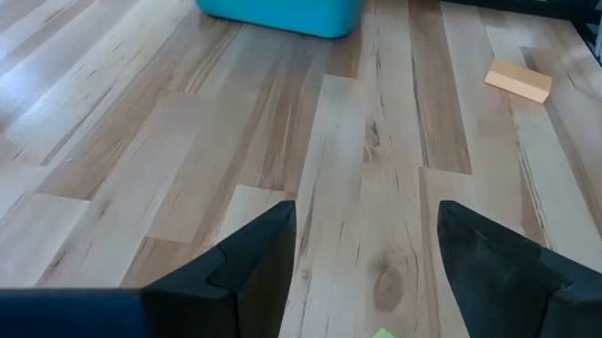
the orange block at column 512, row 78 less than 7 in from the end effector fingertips No
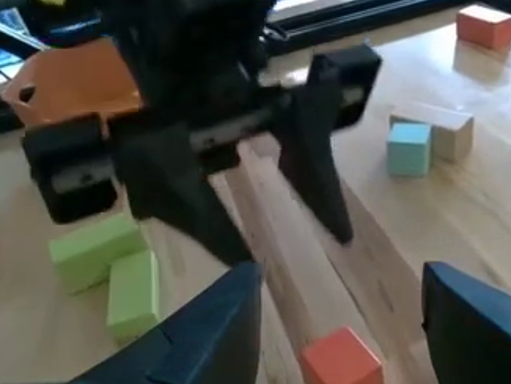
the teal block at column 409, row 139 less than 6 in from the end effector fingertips No
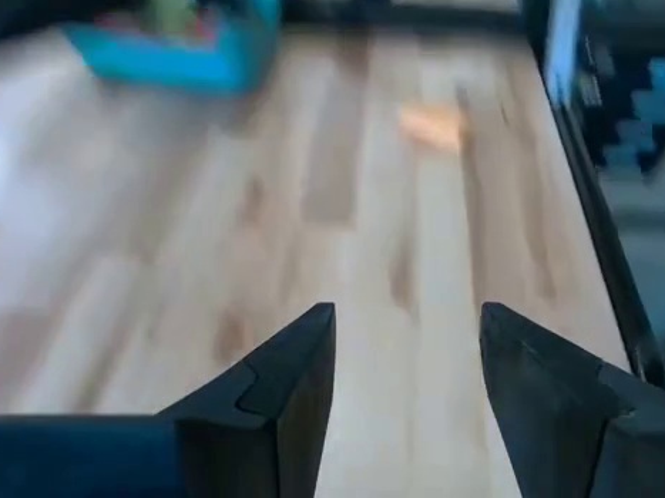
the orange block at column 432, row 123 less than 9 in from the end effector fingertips No
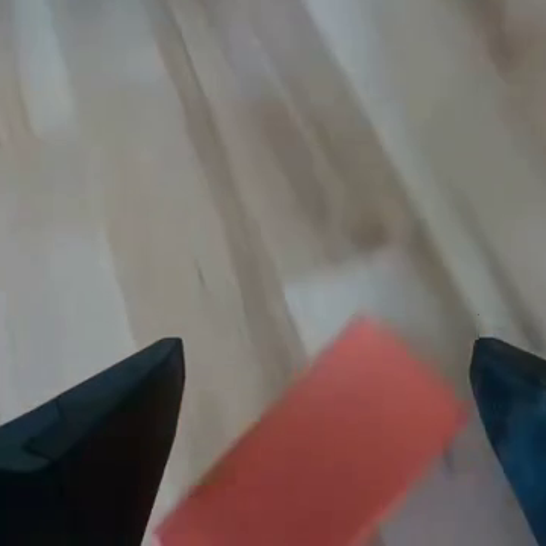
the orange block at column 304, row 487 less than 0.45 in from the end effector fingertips No
